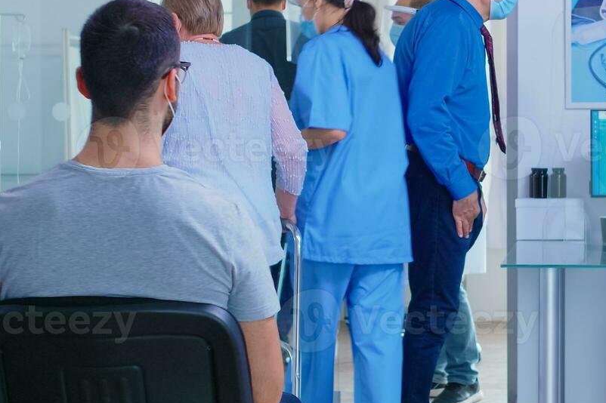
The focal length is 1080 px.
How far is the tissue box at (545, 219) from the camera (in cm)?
362.3
